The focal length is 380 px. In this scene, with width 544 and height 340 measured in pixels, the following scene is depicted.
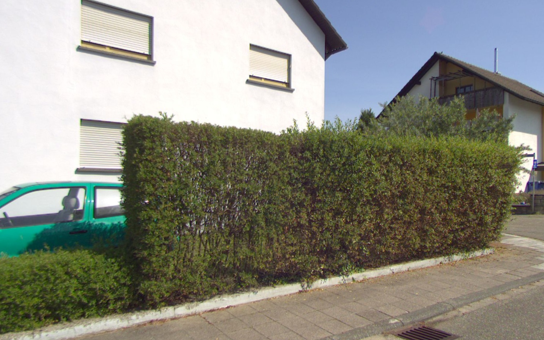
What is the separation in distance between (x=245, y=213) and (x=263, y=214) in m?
0.23

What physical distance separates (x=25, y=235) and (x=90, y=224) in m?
0.71

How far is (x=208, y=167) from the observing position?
427cm

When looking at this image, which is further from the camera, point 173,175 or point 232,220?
point 232,220

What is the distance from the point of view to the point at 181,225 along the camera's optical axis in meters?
4.91

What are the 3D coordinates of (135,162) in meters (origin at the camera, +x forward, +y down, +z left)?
(3.98, -0.08, 1.40)

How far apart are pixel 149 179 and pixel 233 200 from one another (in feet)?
3.43

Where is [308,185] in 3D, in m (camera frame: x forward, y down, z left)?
(5.02, 0.19, -0.48)

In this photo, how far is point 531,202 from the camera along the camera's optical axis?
2247 centimetres

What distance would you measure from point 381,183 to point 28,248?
466 cm

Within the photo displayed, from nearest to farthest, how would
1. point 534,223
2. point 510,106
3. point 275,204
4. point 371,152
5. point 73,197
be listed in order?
point 275,204, point 73,197, point 371,152, point 534,223, point 510,106

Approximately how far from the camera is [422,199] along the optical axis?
21.0 ft

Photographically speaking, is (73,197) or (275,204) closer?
(275,204)

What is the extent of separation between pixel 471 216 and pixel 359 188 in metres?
3.10

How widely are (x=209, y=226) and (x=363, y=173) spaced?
2296 millimetres

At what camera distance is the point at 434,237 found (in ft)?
22.1

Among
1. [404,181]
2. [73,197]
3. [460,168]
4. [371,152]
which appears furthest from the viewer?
[460,168]

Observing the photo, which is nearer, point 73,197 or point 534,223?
point 73,197

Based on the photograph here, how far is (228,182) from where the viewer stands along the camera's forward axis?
4.51 meters

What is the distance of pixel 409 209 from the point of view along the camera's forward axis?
6.39m

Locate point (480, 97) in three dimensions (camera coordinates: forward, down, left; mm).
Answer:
(25904, -4766, -14191)

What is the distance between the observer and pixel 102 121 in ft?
32.1

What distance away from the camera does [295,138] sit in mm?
4950
